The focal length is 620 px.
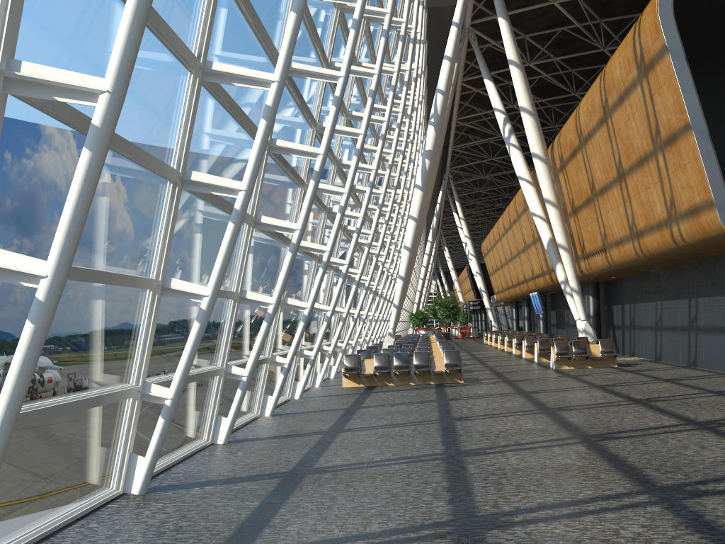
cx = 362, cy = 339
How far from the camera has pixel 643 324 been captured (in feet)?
72.9

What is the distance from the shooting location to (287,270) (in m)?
9.01

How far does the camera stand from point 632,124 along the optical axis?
15.0 meters

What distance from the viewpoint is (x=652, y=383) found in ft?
47.3

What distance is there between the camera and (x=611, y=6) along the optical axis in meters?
32.7

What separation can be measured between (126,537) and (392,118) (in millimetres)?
20958

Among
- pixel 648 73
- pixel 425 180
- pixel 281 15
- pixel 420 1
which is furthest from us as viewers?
pixel 425 180

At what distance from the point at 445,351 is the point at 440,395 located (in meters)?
3.04

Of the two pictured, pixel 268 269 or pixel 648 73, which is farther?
pixel 648 73

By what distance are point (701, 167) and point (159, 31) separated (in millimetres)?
10998

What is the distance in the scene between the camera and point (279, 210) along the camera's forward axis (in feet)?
34.7

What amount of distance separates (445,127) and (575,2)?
11.8 metres

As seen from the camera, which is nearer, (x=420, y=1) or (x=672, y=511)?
(x=672, y=511)

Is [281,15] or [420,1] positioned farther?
[420,1]

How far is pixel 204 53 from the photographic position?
20.7 feet

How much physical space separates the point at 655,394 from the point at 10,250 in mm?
11828

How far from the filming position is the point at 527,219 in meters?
30.3

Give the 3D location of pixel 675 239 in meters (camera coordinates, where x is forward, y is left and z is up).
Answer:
(14.66, -7.34, 2.36)

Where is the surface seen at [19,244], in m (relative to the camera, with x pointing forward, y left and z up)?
(4.28, 2.35, 0.66)

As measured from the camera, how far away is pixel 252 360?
29.8 feet

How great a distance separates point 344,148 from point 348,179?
3.97 m

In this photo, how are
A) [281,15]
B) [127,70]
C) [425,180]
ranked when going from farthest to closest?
[425,180], [281,15], [127,70]

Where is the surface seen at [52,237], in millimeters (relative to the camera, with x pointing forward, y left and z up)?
(4629, 2297, 757)
